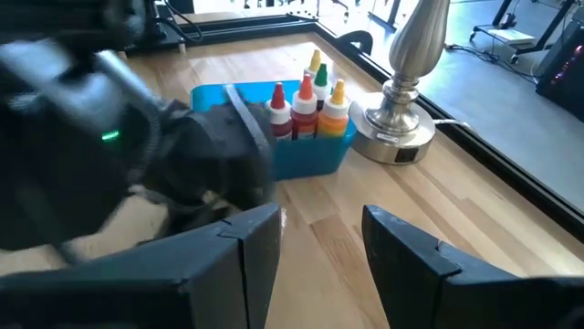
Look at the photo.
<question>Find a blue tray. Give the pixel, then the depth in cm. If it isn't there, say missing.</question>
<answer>(319, 151), 34.3cm</answer>
